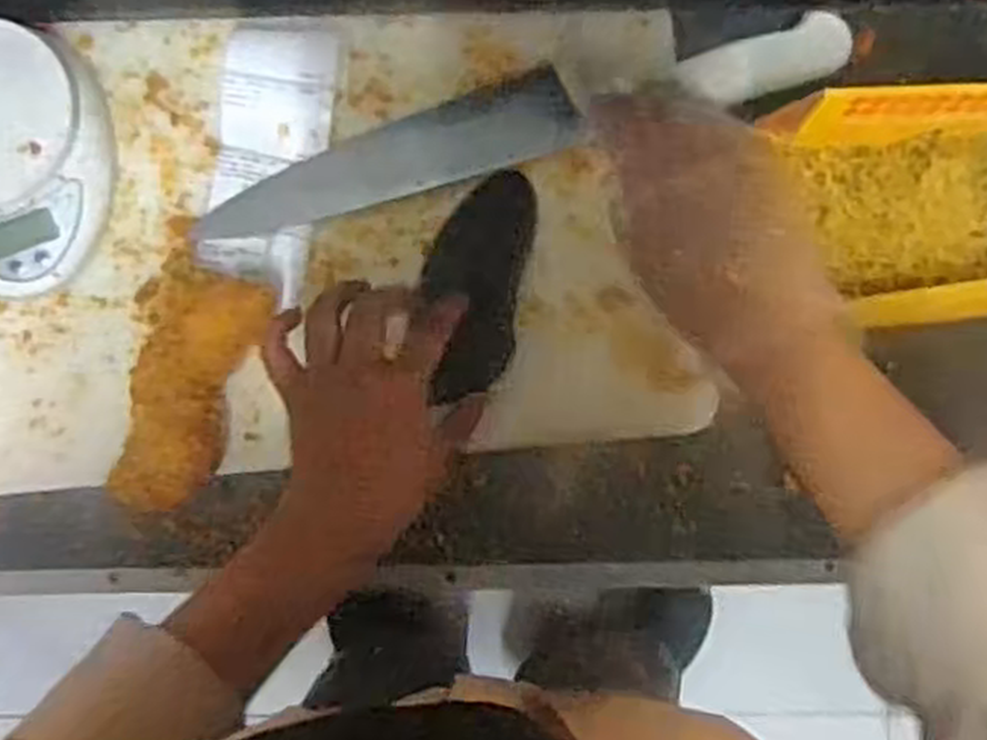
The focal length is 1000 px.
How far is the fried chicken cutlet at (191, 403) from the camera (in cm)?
53.4
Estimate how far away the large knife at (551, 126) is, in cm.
54.8
